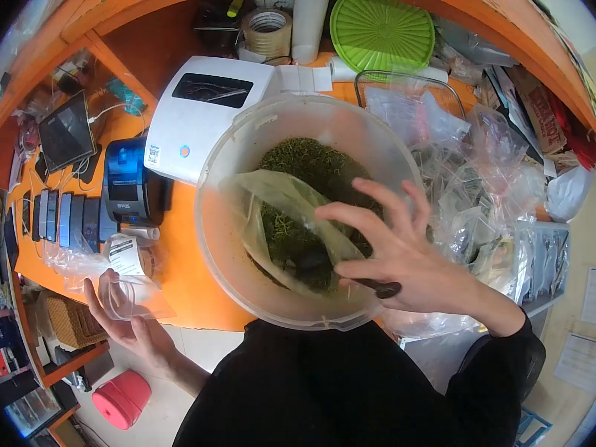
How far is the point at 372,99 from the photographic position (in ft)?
1.400

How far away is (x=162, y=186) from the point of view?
41.7cm

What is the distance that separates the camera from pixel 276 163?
337 mm

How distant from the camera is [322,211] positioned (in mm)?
183

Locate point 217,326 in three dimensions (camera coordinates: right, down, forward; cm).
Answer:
(-17.2, 21.8, 43.5)

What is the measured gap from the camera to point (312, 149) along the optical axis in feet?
1.082

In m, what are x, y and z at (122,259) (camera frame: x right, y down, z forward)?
(-0.341, 0.070, 0.347)

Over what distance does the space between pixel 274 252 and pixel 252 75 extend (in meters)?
0.263

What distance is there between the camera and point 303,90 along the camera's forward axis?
0.458m

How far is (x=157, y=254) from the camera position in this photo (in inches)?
16.98

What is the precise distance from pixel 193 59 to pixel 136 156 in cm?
20.3

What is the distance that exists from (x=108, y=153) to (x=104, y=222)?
186 millimetres

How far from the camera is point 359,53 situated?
38.5cm

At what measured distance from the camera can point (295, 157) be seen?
32.8cm

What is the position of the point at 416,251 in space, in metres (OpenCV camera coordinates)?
(0.097, 0.023, 0.170)
